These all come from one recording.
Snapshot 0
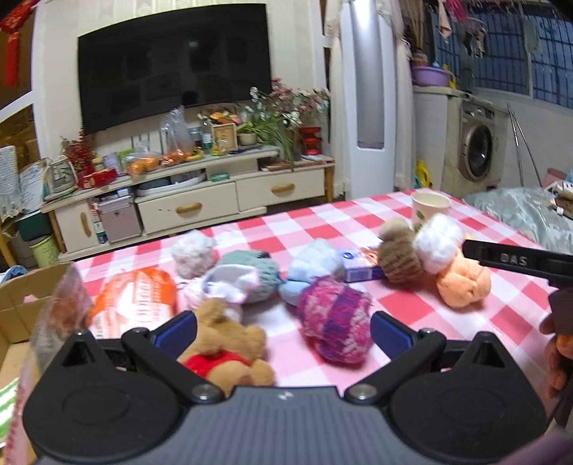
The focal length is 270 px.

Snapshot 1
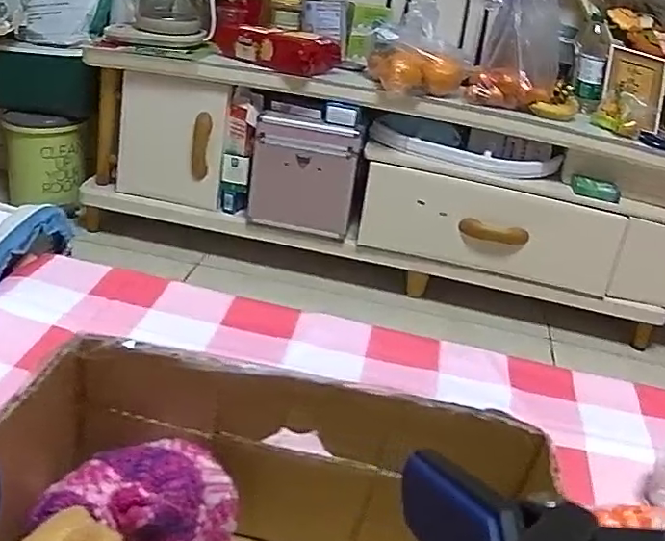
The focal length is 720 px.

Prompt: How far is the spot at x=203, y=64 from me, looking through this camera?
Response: Its depth is about 133.4 cm.

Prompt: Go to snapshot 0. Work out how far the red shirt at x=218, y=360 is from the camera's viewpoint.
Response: About 18.0 cm.

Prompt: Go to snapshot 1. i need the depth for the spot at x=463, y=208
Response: 135.6 cm or so.

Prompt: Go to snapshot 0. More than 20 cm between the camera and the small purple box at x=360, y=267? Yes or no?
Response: Yes.

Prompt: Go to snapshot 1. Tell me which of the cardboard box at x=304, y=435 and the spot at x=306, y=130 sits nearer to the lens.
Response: The cardboard box at x=304, y=435 is the nearer one.

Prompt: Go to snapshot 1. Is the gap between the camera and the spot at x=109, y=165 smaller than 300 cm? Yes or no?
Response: Yes.

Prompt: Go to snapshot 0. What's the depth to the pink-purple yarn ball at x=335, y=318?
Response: 21.6 cm.

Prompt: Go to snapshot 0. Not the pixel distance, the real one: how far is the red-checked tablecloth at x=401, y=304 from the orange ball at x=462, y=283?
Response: Roughly 7.8 cm.

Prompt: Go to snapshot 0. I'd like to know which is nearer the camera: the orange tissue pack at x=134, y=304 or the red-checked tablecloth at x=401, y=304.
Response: The orange tissue pack is the nearer one.

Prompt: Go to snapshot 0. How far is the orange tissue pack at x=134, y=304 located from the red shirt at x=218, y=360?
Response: It comes to 9.7 cm.

